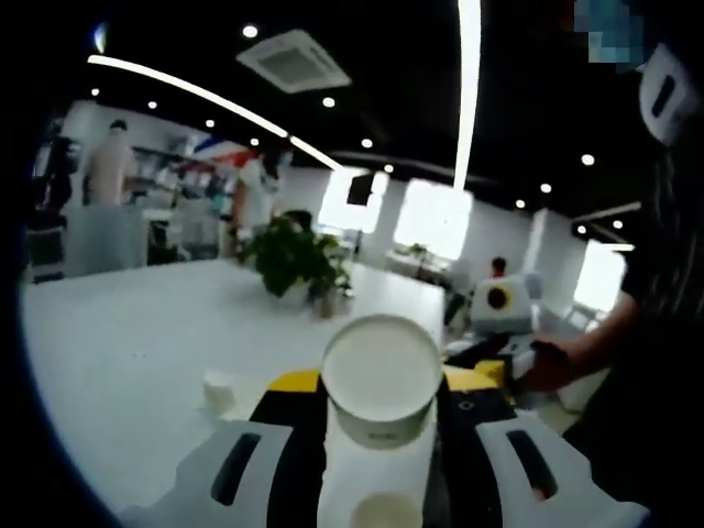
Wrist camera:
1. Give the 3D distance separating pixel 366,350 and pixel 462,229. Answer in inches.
215.0 inches
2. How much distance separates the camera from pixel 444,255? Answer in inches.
204.6 inches
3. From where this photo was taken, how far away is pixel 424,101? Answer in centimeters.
246.5 centimeters
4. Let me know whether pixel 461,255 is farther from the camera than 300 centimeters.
yes
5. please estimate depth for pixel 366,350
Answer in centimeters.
10.0 centimeters
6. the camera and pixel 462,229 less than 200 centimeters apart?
no
